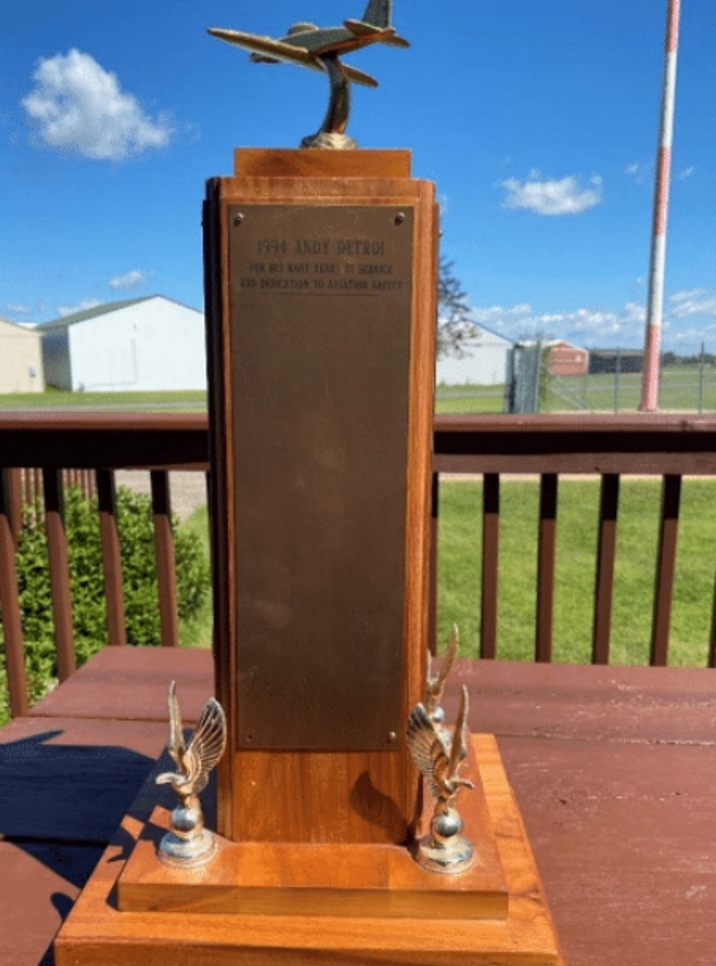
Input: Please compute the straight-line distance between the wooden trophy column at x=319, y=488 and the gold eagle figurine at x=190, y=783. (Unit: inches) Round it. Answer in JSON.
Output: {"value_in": 8}
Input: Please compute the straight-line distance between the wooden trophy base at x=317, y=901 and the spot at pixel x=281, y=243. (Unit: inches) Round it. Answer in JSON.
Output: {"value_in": 16}
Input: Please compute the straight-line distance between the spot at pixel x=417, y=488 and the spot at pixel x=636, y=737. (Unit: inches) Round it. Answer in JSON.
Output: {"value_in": 15}
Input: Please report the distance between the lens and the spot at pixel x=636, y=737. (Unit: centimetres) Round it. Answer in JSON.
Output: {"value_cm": 101}
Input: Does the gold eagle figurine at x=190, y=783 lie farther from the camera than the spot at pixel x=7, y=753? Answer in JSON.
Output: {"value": false}
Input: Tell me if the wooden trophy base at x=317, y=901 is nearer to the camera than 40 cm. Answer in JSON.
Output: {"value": false}
